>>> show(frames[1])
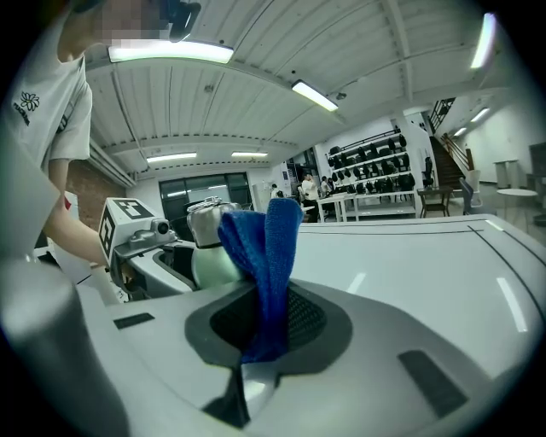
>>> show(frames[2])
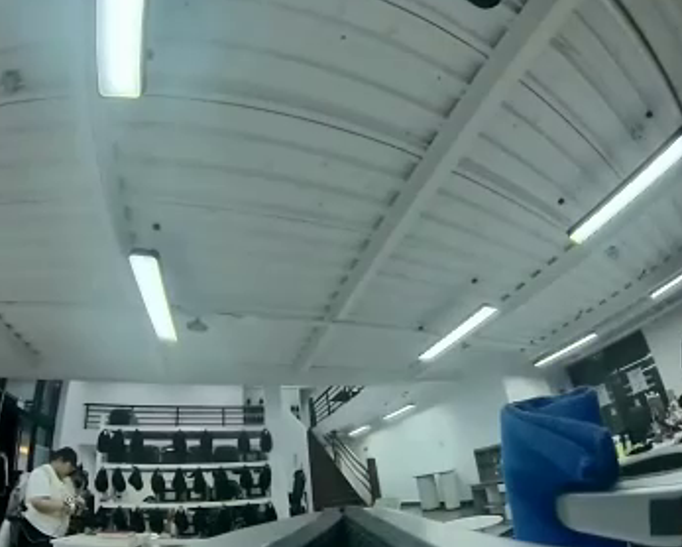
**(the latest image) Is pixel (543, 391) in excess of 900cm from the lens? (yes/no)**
no

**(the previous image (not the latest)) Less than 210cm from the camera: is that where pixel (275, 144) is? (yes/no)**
no

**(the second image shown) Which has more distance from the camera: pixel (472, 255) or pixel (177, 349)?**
pixel (177, 349)

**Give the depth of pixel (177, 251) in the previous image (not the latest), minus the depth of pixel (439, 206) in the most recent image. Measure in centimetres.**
-210cm

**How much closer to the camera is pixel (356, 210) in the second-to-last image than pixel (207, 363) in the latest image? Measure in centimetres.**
114cm

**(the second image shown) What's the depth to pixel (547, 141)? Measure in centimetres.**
approximately 184cm

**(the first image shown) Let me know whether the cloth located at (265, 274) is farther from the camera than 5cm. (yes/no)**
yes

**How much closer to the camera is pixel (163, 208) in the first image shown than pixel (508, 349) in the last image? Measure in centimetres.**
90cm

